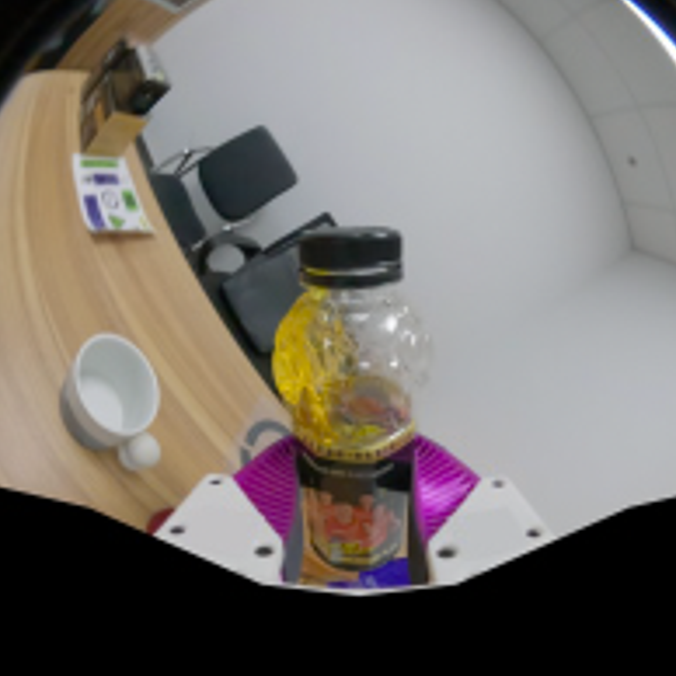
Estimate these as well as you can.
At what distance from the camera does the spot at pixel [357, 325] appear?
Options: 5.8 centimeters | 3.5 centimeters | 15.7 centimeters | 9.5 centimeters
9.5 centimeters

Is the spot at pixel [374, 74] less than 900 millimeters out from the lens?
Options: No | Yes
No

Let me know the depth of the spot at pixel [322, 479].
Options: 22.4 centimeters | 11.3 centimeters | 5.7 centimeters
11.3 centimeters

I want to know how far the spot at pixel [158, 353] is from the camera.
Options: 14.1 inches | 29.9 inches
14.1 inches

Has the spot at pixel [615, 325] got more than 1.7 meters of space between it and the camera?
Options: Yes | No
No

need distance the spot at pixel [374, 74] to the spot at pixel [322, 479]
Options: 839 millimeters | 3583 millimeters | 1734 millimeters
1734 millimeters

